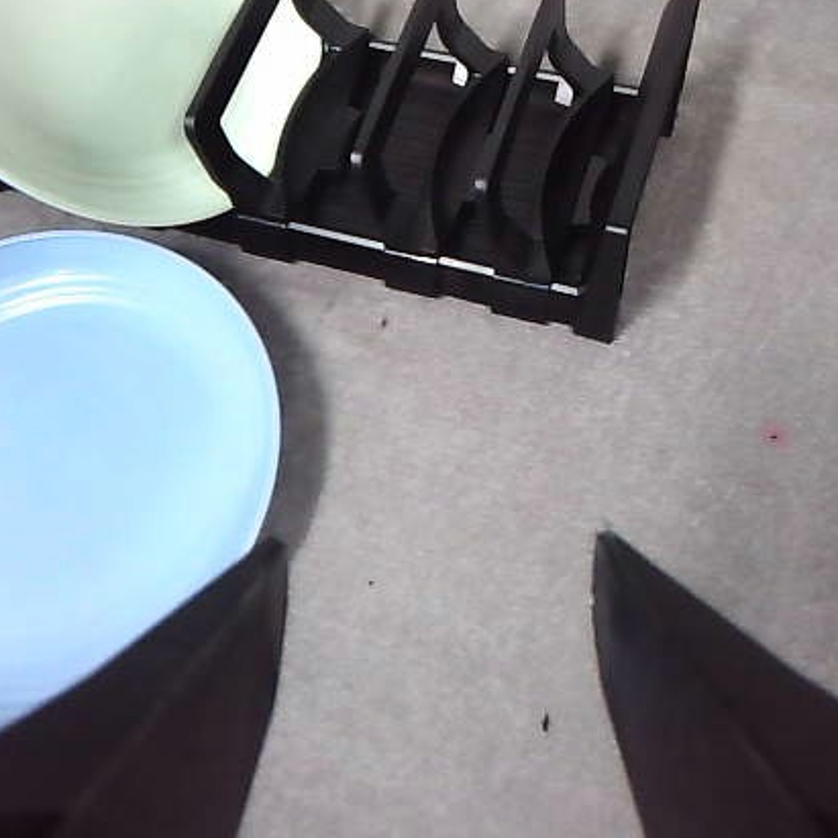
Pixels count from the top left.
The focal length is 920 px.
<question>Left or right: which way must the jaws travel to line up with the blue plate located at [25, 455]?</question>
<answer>For the blue plate located at [25, 455], it's left.</answer>
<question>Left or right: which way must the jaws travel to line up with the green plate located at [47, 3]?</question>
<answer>For the green plate located at [47, 3], it's left.</answer>
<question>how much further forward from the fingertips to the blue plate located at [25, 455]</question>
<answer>22.1 centimetres in the pointing direction.</answer>
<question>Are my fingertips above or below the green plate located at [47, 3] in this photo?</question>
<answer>In the photo, the fingertips are below the green plate located at [47, 3].</answer>
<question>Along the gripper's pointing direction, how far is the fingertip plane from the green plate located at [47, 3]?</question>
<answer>About 27.9 centimetres, forward only.</answer>
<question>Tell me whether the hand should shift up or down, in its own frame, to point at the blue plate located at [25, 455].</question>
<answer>The gripper should go down.</answer>
